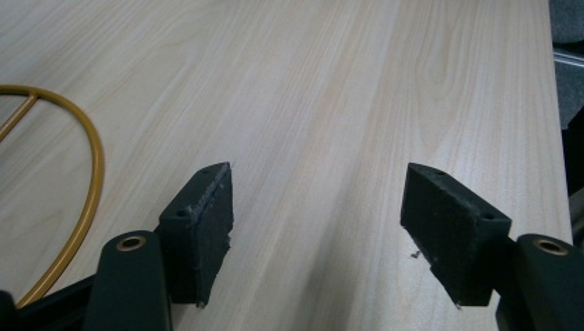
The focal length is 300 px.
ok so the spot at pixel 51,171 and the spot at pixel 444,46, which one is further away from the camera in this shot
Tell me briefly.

The farther one is the spot at pixel 444,46.

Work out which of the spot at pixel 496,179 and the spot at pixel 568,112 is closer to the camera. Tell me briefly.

The spot at pixel 496,179 is in front.

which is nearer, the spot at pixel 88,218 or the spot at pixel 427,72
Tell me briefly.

The spot at pixel 88,218 is the nearer one.

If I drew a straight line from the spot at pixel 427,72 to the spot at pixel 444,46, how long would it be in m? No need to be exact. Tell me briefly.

0.03 metres

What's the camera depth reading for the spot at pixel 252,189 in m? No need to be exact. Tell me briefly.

Maybe 0.15 metres.

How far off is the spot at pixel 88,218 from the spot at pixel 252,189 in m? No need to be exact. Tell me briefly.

Close to 0.08 metres.

